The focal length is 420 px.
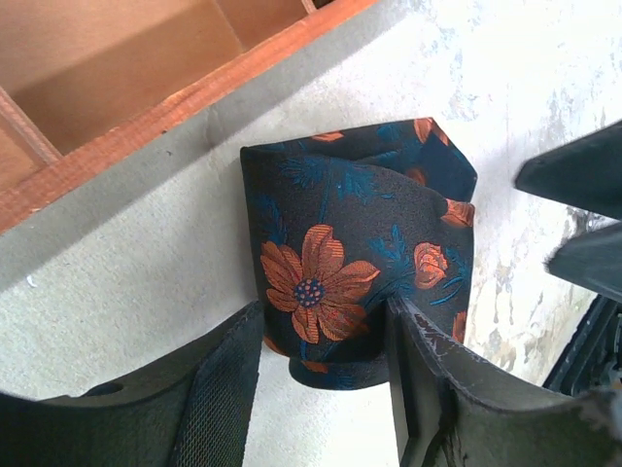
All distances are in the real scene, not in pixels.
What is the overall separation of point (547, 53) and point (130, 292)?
1.040 ft

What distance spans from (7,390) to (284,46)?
5.36 inches

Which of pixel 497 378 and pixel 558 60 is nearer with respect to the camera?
pixel 497 378

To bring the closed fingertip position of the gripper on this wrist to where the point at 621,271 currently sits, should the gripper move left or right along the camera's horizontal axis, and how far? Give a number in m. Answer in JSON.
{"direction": "right", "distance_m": 0.092}

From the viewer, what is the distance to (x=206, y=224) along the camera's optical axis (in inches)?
6.58

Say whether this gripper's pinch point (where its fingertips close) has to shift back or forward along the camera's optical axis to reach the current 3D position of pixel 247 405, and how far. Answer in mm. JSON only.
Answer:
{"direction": "back", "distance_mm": 33}

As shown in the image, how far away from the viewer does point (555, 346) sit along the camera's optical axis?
340 millimetres

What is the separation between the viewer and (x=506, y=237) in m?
0.283

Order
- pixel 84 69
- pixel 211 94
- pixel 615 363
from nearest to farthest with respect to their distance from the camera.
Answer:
pixel 211 94 → pixel 84 69 → pixel 615 363

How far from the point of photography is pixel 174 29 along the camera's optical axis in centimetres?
15.1

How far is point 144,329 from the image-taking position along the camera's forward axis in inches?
6.22

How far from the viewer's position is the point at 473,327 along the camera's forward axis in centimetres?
27.0

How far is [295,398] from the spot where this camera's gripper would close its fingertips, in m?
0.072

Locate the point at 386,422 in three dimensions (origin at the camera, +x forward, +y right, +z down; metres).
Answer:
(0.232, 0.043, 0.107)

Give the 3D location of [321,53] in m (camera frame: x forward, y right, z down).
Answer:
(0.188, 0.005, -0.081)

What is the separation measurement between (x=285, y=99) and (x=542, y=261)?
24.9 centimetres

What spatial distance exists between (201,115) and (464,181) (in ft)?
0.479

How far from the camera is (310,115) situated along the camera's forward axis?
188mm

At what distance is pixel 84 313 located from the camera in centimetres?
14.7

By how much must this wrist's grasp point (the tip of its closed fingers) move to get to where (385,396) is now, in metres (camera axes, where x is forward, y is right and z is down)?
(0.082, 0.035, 0.065)

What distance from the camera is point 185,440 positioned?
74mm

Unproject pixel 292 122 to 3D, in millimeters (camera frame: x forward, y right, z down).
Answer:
(183, -8, -48)

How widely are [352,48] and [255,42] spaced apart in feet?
0.194

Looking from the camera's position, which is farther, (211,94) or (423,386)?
(211,94)

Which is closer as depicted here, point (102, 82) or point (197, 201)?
point (102, 82)

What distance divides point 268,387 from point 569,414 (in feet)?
0.552

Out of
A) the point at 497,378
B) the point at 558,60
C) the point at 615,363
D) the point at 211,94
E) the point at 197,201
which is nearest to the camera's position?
the point at 497,378
